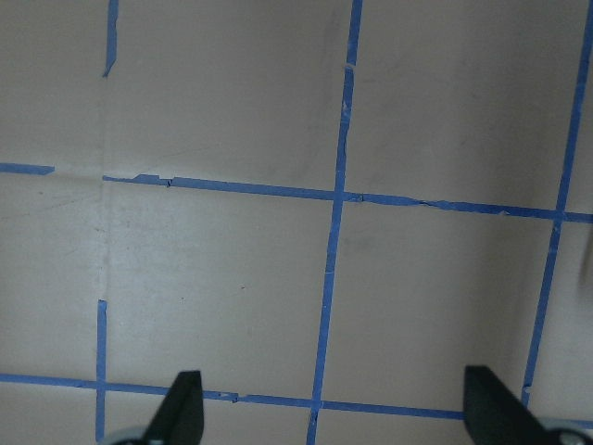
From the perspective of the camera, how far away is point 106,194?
18.07 inches

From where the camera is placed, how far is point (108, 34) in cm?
43.5

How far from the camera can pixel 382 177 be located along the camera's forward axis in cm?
45.7

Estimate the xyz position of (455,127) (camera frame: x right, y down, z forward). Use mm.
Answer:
(164, -99, 449)

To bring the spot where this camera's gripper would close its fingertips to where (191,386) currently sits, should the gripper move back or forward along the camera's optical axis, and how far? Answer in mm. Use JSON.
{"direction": "back", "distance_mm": 27}

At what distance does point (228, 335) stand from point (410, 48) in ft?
1.19

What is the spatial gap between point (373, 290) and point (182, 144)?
0.26 metres

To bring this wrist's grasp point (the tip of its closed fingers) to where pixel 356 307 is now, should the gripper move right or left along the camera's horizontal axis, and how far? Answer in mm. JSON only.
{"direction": "right", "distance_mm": 52}

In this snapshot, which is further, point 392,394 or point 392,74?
point 392,394

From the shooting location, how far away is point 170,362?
48.7 centimetres

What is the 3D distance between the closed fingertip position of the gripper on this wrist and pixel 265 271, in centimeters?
31.5

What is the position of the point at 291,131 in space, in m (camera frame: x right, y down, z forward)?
(-0.007, -0.095, 0.450)

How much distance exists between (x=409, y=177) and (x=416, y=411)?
26.8cm

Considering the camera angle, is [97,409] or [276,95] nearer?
[276,95]

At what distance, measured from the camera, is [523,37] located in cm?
43.6

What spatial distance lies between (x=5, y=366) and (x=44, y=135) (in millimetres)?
266

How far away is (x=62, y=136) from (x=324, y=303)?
0.33m

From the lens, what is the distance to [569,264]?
1.544ft

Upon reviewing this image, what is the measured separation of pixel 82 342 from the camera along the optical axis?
483 millimetres

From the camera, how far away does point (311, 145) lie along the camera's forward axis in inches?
17.78

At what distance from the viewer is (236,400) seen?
1.618 ft

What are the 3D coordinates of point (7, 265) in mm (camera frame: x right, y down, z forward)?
(-318, 47, 470)

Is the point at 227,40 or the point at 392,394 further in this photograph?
the point at 392,394

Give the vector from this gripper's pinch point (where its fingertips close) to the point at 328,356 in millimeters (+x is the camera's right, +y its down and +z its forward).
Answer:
(22, 93, 326)

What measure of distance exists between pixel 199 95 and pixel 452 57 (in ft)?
0.86
